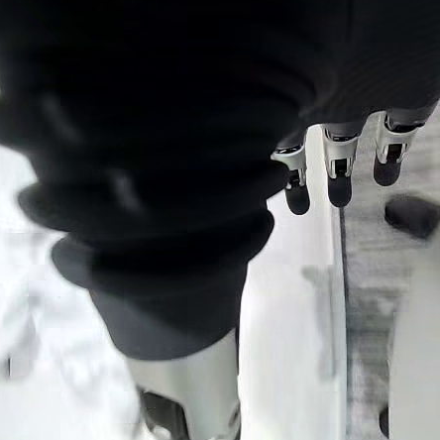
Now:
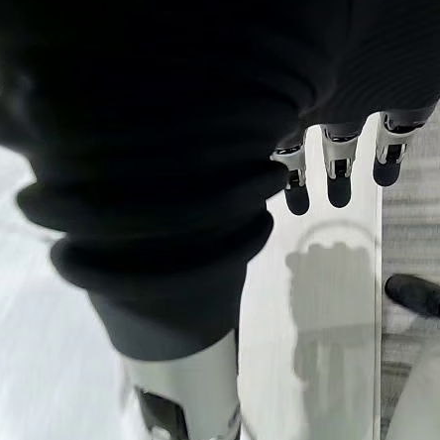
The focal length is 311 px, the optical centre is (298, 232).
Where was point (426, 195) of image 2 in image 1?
hidden
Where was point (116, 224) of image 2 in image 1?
on the gripper
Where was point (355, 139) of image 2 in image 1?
on the gripper
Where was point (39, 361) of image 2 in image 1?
hidden
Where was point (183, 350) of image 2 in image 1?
on the gripper
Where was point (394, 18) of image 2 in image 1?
on the gripper
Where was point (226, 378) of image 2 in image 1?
on the gripper
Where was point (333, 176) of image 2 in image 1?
on the gripper
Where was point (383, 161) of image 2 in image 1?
on the gripper
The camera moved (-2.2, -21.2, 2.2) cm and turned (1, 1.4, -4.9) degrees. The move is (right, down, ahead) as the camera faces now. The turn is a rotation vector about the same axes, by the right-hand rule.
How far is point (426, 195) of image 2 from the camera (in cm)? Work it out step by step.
Same point in image 1: hidden, so can't triangulate
Depth by eye ≈ 63.0 cm
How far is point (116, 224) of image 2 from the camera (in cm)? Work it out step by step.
Same point in image 1: it moves with the camera, so can't triangulate
Depth by eye ≈ 5.1 cm
